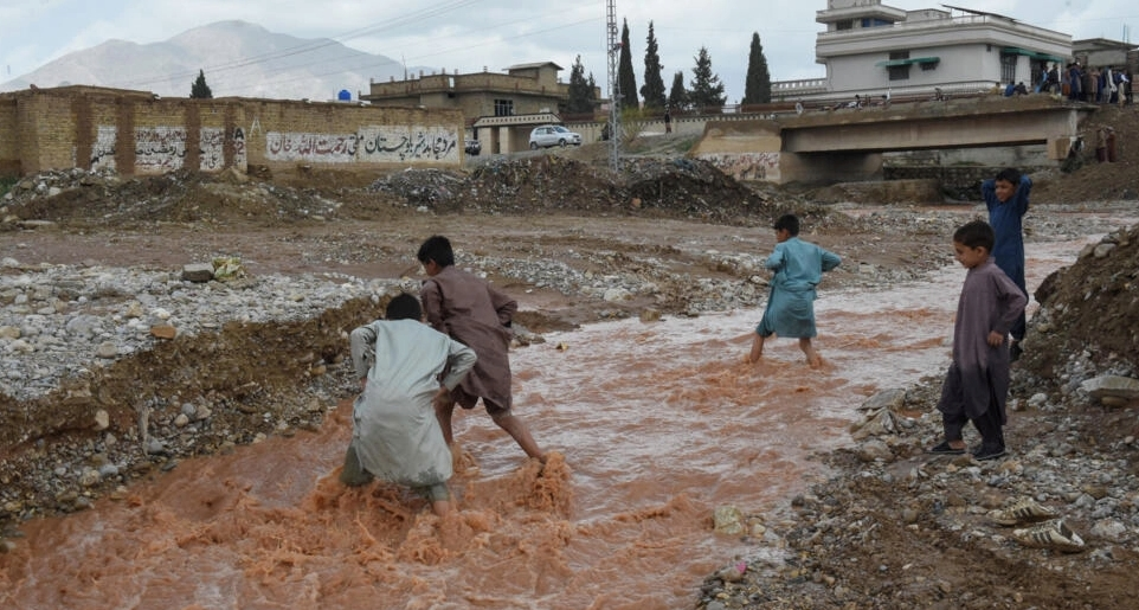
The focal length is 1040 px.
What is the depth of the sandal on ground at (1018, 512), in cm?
475.0
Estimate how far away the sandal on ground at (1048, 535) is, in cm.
445.3
